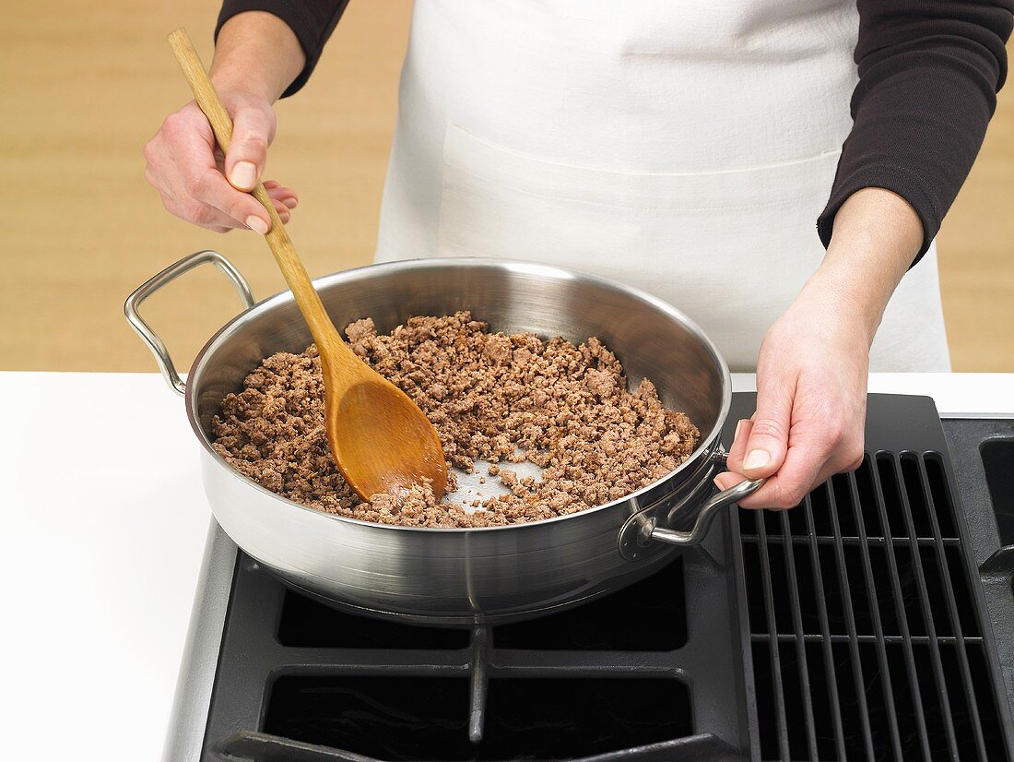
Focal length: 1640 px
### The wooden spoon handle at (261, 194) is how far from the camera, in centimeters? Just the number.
89.8

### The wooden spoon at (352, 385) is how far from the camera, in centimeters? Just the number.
89.4

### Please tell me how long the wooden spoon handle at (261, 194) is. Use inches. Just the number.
7.4

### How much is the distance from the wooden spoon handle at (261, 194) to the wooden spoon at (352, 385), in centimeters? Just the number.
11.6

